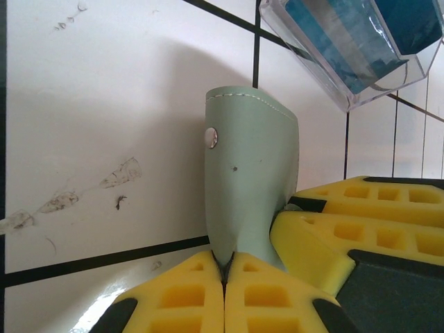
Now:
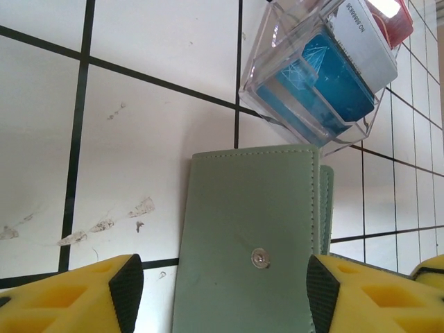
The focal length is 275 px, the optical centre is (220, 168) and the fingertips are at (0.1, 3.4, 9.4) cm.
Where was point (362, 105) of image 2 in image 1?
[429, 30]
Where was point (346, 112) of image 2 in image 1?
[407, 39]
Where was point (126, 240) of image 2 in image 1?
[100, 222]
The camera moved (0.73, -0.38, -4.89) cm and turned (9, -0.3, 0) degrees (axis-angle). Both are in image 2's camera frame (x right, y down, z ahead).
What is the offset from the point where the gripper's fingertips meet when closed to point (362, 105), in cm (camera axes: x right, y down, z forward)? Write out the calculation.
In image 1: (429, 30)
Lens distortion: small
With the camera's turn undone = (429, 30) rotated by (-9, 0.3, 0) degrees = (418, 80)
Shift in x = 418 - 362 = 56 px
Pixels from centre = 418 - 220 = 198 px
Depth = (focal length · move right - pixels from centre · move ahead) / shift = (275 · 0.73 - 198 · (-4.89)) / 56 = (200.75 - (-968.22)) / 56 = 1168.97 / 56 = 20.9 cm
Right of the camera = (x - centre x) · depth / focal length = (362 - 220) · 20.9 / 275 = 10.8 cm
Down from the camera = (y - centre y) · depth / focal length = (105 - 168) · 20.9 / 275 = -4.8 cm
From the fingertips = (right, down, depth) - fingertips = (10.8, -4.8, 20.9) - (0.1, 3.4, 9.4) = (10.7, -8.2, 11.5) cm
Between the fingers? no
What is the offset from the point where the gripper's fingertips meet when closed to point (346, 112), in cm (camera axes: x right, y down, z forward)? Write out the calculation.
In image 1: (407, 39)
Lens distortion: small
With the camera's turn undone = (407, 39) rotated by (-9, 0.3, 0) degrees = (398, 88)
Shift in x = 398 - 346 = 52 px
Pixels from centre = 398 - 220 = 178 px
Depth = (focal length · move right - pixels from centre · move ahead) / shift = (275 · 0.73 - 178 · (-4.89)) / 52 = (200.75 - (-870.42)) / 52 = 1071.17 / 52 = 20.6 cm
Right of the camera = (x - centre x) · depth / focal length = (346 - 220) · 20.6 / 275 = 9.4 cm
Down from the camera = (y - centre y) · depth / focal length = (112 - 168) · 20.6 / 275 = -4.2 cm
From the fingertips = (right, down, depth) - fingertips = (9.4, -4.2, 20.6) - (0.1, 3.4, 9.4) = (9.3, -7.6, 11.2) cm
Between the fingers? no
